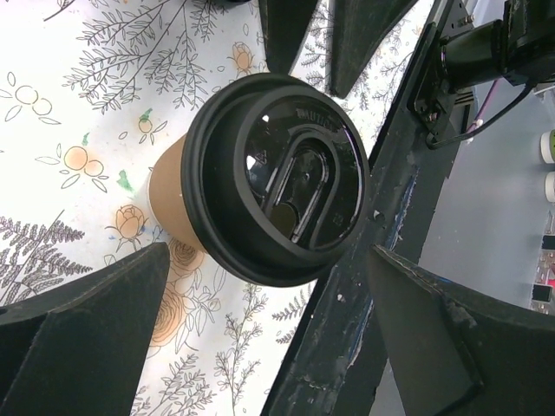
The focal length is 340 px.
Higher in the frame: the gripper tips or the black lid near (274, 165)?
In the frame, the black lid near (274, 165) appears higher than the gripper tips.
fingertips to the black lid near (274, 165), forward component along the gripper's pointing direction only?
I'd say 1.1 centimeters.
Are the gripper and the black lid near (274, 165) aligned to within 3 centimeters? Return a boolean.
false
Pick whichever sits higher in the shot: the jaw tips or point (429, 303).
In the shot, the jaw tips appear higher than point (429, 303).
